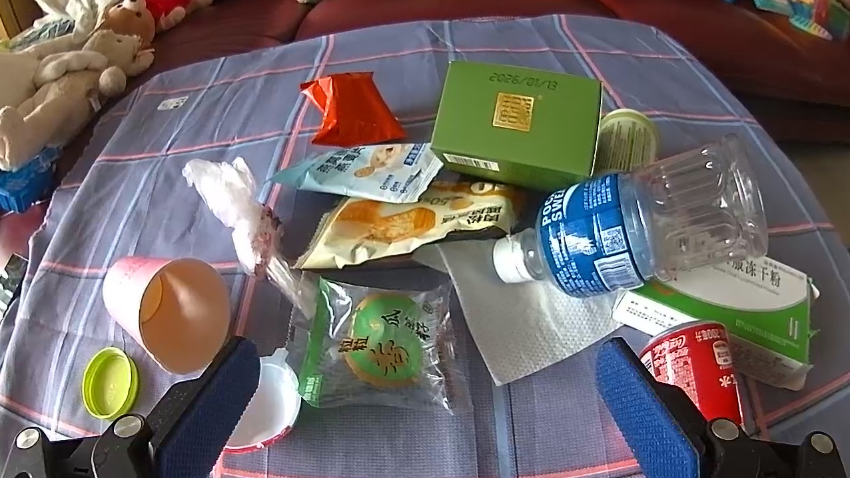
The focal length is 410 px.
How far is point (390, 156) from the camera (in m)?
0.309
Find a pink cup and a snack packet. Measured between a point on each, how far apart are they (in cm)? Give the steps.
Pink cup: at (171, 305), depth ≈ 27.0 cm
Snack packet: at (360, 230), depth ≈ 26.4 cm
Gap in the image plane ≈ 16.5 cm
Depth gap = 27.0 - 26.4 = 0.6 cm
Straight-line distance = √(gap in the image plane² + depth gap²) = √(16.5² + 0.6²) = 16.5 cm
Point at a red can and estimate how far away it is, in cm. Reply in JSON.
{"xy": [689, 356], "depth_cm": 17.0}
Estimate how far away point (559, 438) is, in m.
0.197
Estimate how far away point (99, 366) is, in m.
0.229
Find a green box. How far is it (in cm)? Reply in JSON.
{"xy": [515, 125], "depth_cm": 23.3}
